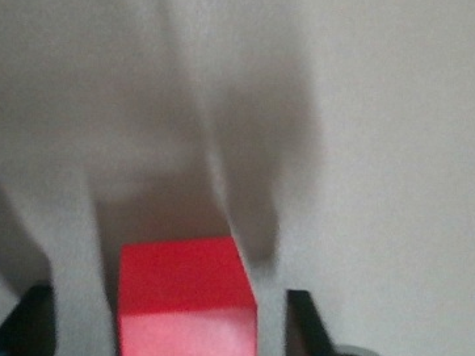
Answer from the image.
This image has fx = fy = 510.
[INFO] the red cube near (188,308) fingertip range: 45 mm
